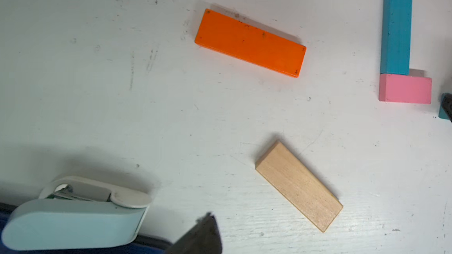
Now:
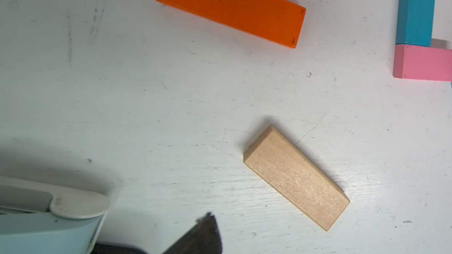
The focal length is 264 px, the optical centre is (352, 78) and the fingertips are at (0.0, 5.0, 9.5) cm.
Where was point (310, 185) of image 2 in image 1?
[309, 191]
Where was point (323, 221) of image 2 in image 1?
[320, 223]
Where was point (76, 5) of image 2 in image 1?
[139, 48]
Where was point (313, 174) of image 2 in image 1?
[311, 181]
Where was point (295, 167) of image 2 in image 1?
[297, 175]
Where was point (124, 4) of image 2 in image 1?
[172, 46]
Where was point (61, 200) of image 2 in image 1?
[118, 194]
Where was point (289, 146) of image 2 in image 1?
[292, 157]
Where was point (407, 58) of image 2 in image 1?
[389, 84]
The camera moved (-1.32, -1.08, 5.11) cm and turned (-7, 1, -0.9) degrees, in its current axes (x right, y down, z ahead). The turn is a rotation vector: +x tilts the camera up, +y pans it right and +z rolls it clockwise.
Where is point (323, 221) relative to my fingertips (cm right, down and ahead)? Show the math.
Same point in image 1: (320, 223)
Lens distortion: small
Without the rotation = (320, 223) rotated by (7, -1, 0.9) degrees = (315, 183)
Shift in y = 183 - 221 = -38 px
Pixels from centre = 183 - 78 = 105 px
Depth = (focal length * move down - pixels from centre * move ahead) / shift = (264 * (-1.08) - 105 * 5.11) / (-38) = (-285.12 - 536.55) / (-38) = -821.67 / (-38) = 21.6 cm
Right of the camera ≈ -2.3 cm
Down from the camera ≈ 11.0 cm
From the fingertips = (right, down, depth) - fingertips = (-2.3, 11.0, 21.6) - (0.0, 5.0, 9.5) = (-2.3, 6.0, 12.1) cm
Between the fingers? no
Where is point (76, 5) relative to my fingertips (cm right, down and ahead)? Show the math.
Same point in image 1: (139, 48)
Lens distortion: small
Without the rotation = (139, 48) rotated by (7, -1, 0.9) degrees = (127, 10)
Shift in x = 127 - 76 = 51 px
Pixels from centre = 127 - 352 = -225 px
Depth = (focal length * move right - pixels from centre * move ahead) / shift = (264 * (-1.32) - (-225) * 5.11) / 51 = (-348.48 - (-1149.75)) / 51 = 801.27 / 51 = 15.7 cm
Right of the camera ≈ -16.5 cm
Down from the camera ≈ -4.1 cm
From the fingertips = (right, down, depth) - fingertips = (-16.5, -4.1, 15.7) - (0.0, 5.0, 9.5) = (-16.5, -9.1, 6.2) cm
Between the fingers? no
